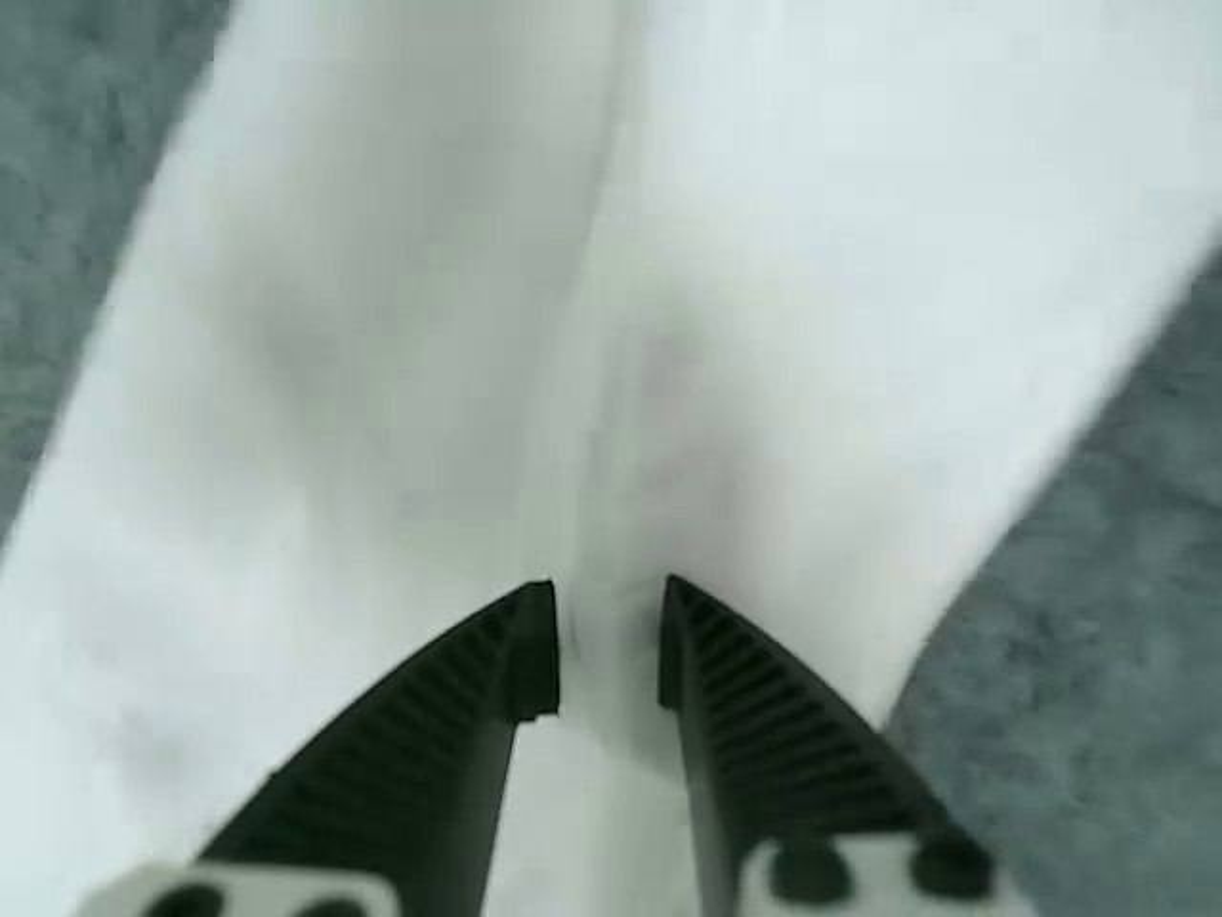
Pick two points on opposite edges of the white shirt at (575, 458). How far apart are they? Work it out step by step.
True span ≈ 17.4 cm
Opposite edges: (46, 458), (1056, 458)
Apparent span = 1056 − 46 = 1010 px
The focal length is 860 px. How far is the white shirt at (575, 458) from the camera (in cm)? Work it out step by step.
Depth = focal length × true span / apparent span = 860 × 17.4 / 1010 = 14.8 cm
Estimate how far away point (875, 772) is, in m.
0.09
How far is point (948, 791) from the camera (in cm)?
14.6
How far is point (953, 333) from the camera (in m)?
0.13
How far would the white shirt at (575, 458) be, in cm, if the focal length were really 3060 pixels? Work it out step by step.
Depth = focal length × true span / apparent span = 3060 × 17.4 / 1010 = 52.7 cm
